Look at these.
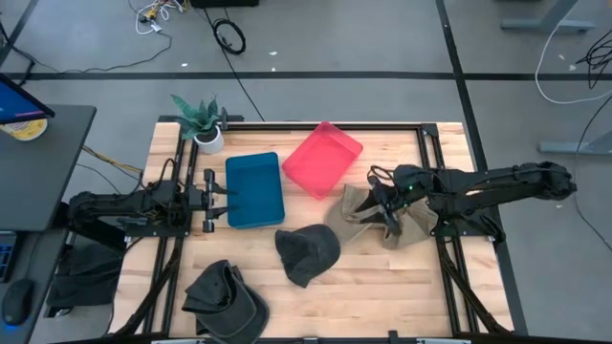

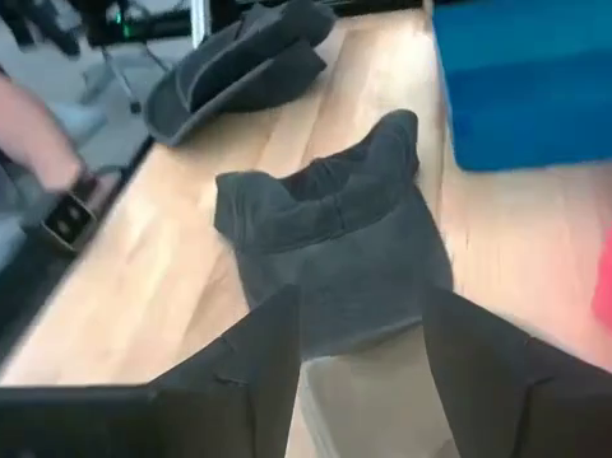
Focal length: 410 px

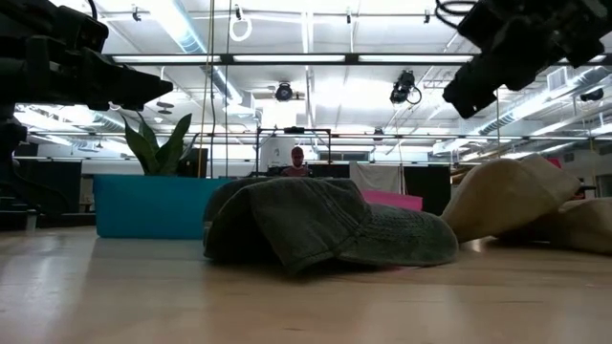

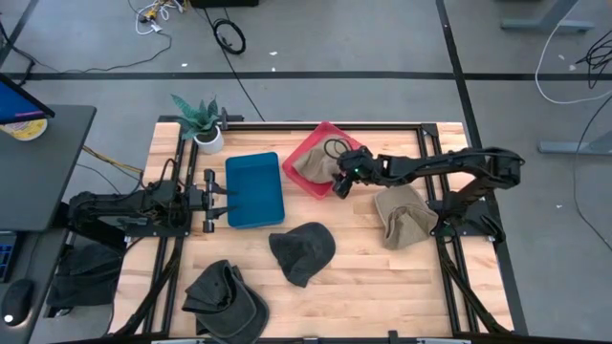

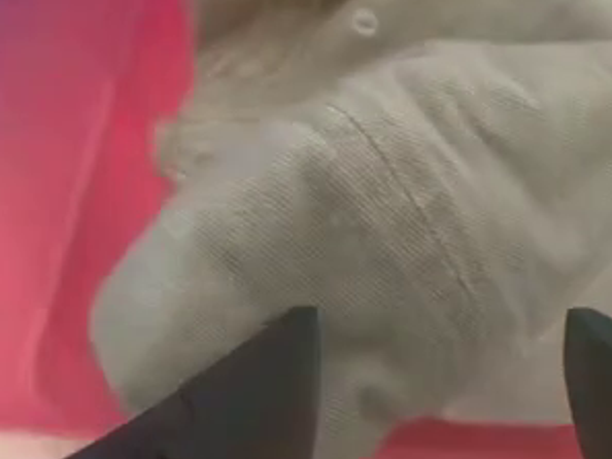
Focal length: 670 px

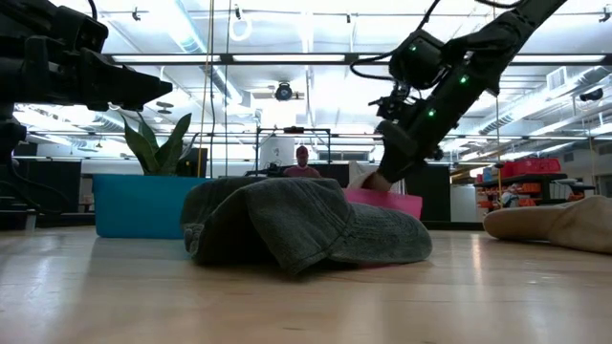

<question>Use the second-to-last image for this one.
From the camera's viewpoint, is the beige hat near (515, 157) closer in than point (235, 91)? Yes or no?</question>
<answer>Yes.</answer>
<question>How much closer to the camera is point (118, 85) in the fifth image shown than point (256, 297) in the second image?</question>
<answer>8 cm.</answer>
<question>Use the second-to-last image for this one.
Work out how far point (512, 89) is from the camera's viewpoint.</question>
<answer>Approximately 12 cm.</answer>
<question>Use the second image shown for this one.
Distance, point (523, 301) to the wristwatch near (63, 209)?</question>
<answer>Approximately 40 cm.</answer>
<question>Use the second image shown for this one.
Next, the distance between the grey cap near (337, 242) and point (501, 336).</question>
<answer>Approximately 22 cm.</answer>
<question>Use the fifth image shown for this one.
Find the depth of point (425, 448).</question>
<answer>Approximately 18 cm.</answer>
